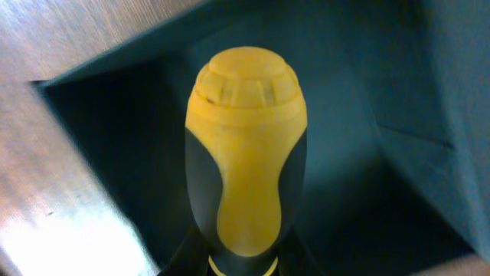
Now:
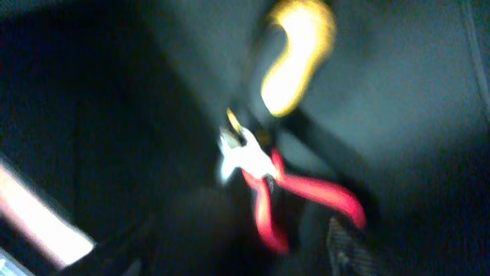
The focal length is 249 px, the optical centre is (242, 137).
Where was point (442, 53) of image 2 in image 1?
[357, 114]
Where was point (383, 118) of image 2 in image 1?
[327, 153]
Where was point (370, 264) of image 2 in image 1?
on the gripper
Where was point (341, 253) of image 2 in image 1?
on the gripper
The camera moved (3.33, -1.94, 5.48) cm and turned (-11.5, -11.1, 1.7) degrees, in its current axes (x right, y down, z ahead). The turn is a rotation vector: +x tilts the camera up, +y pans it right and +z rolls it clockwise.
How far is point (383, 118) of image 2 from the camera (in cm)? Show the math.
In image 1: (327, 153)
Lens distortion: small
Without the rotation = (327, 153) rotated by (11.5, 11.1, -1.7) degrees = (386, 98)
Shift in y = 98 − 118 = -20 px
Pixels from centre = 98 − 137 = -39 px
Depth = (focal length × move down − pixels from centre × move ahead) ÷ shift = (249 × (-1.94) − (-39) × 5.48) ÷ (-20) = (-483.06 − (-213.72)) ÷ (-20) = -269.34 ÷ (-20) = 13.5 cm
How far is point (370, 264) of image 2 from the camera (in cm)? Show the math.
In image 1: it moves with the camera, so can't triangulate
Depth ≈ 6.5 cm
